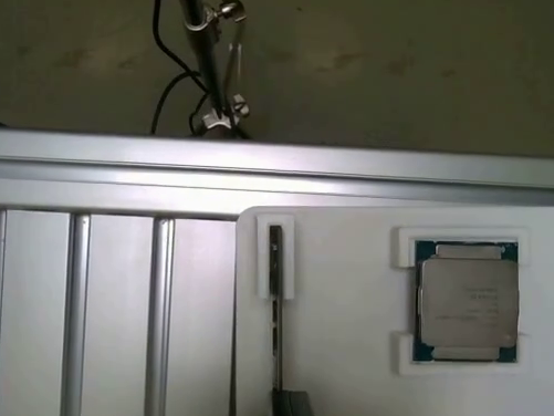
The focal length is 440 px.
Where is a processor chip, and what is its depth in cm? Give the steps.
Position in the image: (468, 280)
Edge pixels: (465, 359), (467, 242)
Span in pixels = √((467 - 465)² + (359 - 242)²) = 117 px
Physical span ≈ 5.1 cm
Distance from the camera = focal length × physical span / span in pixels = 440 × 5.1 / 117 = 19.2 cm
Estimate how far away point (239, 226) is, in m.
0.20
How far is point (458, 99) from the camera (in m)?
1.10
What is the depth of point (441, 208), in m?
0.20
